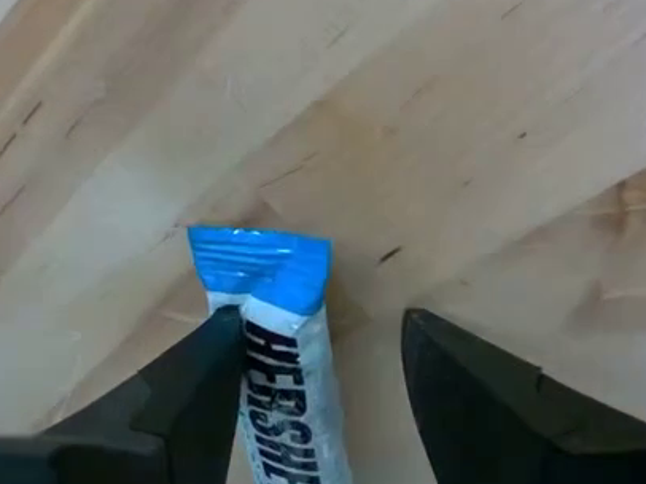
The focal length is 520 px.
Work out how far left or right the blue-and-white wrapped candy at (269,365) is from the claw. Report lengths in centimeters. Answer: Roughly 1 centimeter left for the blue-and-white wrapped candy at (269,365).
